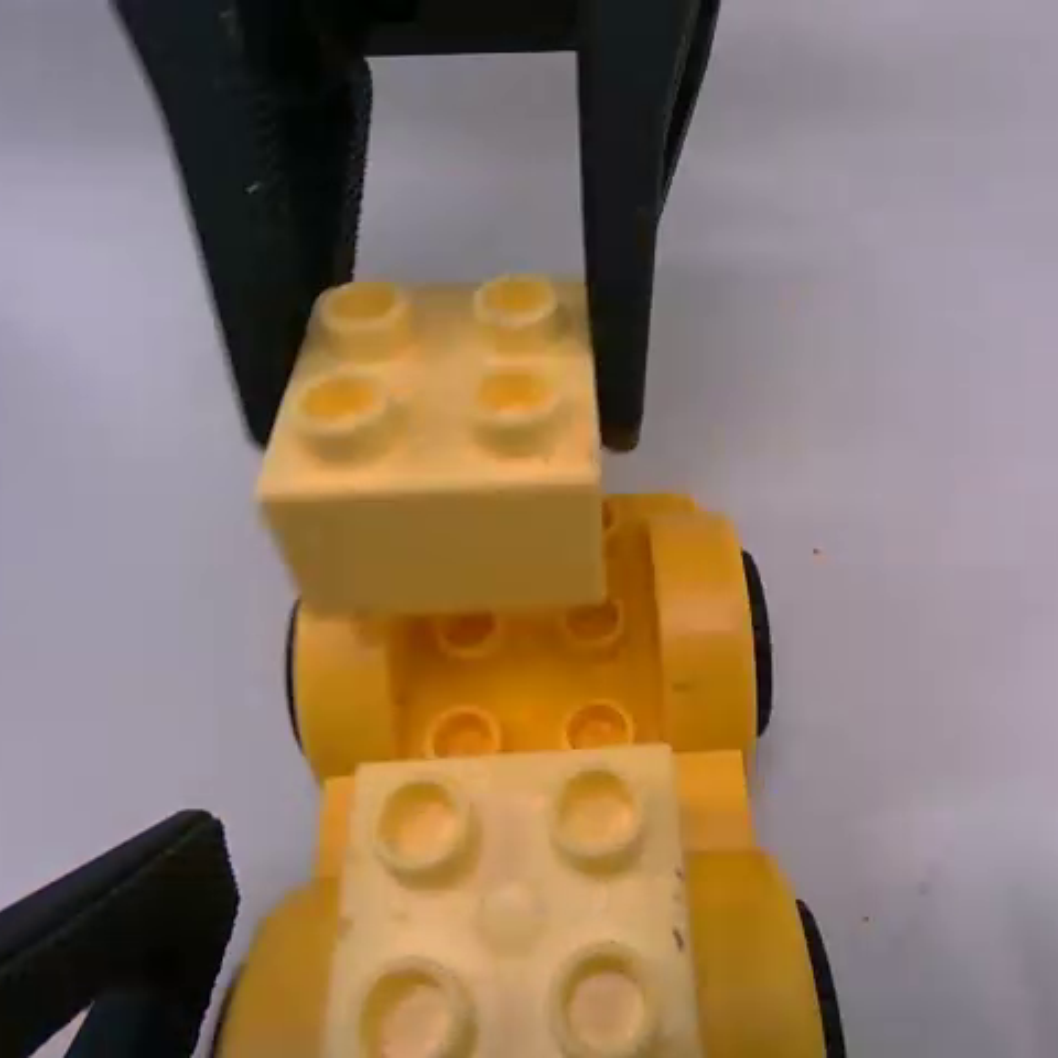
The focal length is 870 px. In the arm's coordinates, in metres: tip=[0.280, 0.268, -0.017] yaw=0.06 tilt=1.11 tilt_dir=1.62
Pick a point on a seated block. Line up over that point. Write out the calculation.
Seated block: at (510, 904)
Where the gripper would land: (645, 856)
Offset right in the picture ≈ -0.012 m
Offset up in the picture ≈ -0.009 m
Picture right, in the arm's axes = (cos(yaw), sin(yaw)) = (cos(0.06), sin(0.06)) = (0.998, 0.060)
Picture up, in the arm's axes = (-sin(yaw), cos(yaw)) = (-0.060, 0.998)
Move = offset right × picture right + offset up × picture up = -0.012 × (0.998, 0.060) + (-0.009) × (-0.060, 0.998) = (-0.011, -0.010) m
Target = tip + move = (0.280, 0.268) + (-0.011, -0.010) = (0.269, 0.258) m
Length of the move = √((-0.011)² + (-0.010)²) = 0.015 m
Lined up before moving (within 0.02 m)? 0.015 < 0.02, so yes
